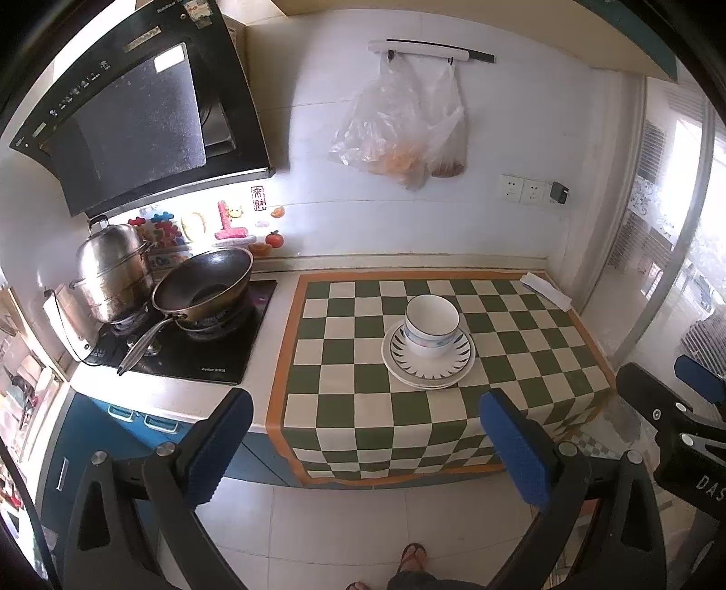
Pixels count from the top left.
can see the wall = yep
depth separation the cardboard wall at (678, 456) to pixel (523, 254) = no cardboard wall visible
point-to-point distance pixel (193, 355)–pixel (340, 297) = 42.9 cm
